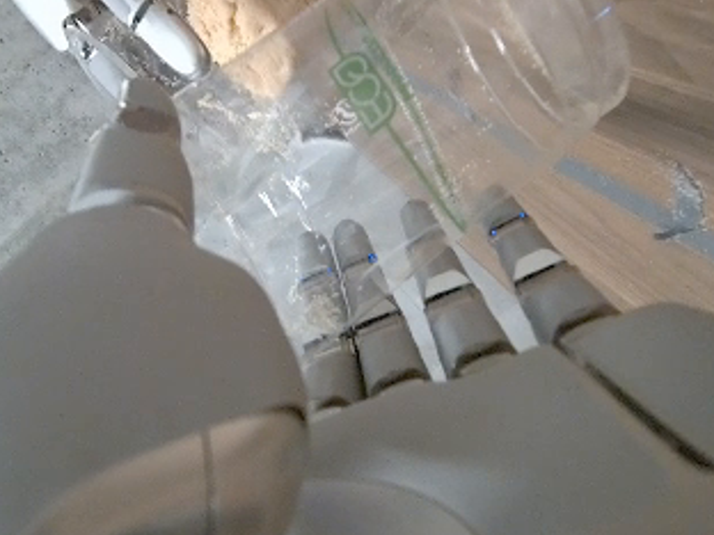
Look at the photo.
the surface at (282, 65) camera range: 4.6 inches
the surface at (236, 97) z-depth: 4.5 inches
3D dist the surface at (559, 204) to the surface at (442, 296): 9.5 inches
